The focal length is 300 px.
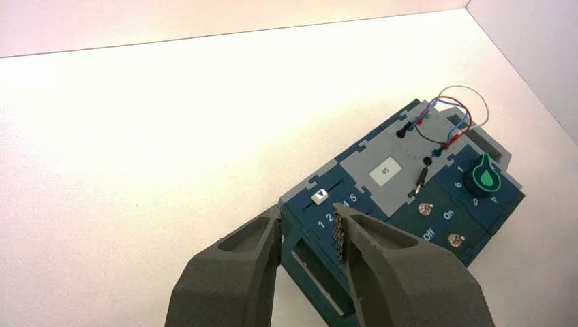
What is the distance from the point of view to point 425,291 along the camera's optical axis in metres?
0.070

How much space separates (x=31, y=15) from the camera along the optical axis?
51.1 centimetres

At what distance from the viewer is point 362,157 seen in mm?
430

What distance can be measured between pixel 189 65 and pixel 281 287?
441mm

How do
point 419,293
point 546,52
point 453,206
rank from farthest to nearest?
point 546,52, point 453,206, point 419,293

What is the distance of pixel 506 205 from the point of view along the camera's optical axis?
42.6cm

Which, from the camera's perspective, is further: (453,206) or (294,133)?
(294,133)

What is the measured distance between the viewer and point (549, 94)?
0.645 m

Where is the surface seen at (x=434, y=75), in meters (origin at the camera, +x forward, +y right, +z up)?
(0.651, 0.325, 0.197)

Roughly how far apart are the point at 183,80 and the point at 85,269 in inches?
13.82

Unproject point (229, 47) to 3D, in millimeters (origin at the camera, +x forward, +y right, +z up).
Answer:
(610, -121, 243)

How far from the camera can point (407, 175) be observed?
42.7cm

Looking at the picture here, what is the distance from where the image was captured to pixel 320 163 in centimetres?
51.5

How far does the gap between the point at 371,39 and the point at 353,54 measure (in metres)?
0.075

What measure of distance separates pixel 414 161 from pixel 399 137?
43 mm

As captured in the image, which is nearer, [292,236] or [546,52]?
[292,236]

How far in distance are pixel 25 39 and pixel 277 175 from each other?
513 mm

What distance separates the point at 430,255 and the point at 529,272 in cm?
55.1

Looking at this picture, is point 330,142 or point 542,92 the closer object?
point 330,142

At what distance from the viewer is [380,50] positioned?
0.665m

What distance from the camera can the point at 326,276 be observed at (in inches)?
14.29

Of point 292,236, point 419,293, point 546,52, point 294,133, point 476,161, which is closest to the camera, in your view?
point 419,293

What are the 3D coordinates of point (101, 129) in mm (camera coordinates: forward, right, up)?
(490, -312, 60)
